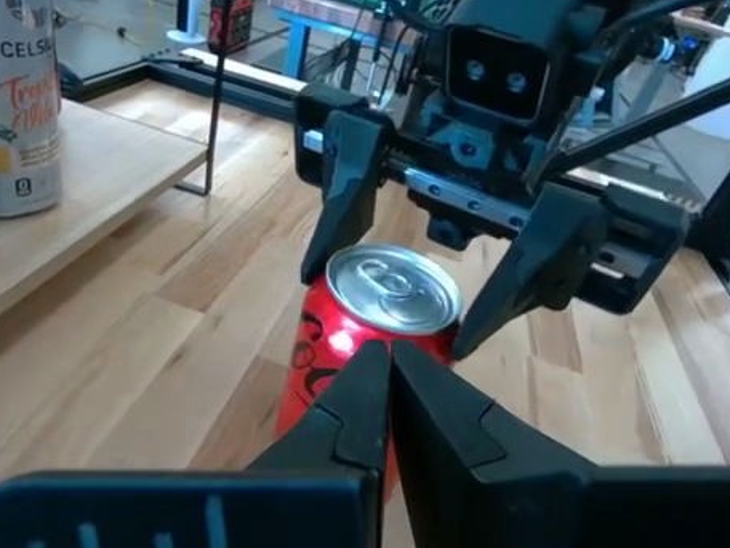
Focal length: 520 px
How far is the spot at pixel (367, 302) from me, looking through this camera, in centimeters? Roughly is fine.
18 centimeters or so.
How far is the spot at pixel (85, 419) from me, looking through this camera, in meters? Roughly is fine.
0.25 meters.
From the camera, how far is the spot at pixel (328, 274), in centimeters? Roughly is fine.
Somewhere near 19 centimeters.
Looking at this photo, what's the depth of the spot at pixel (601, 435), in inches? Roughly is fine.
It's 13 inches away.
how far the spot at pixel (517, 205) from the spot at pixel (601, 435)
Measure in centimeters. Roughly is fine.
That's roughly 18 centimeters.
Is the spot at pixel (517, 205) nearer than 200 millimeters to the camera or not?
no
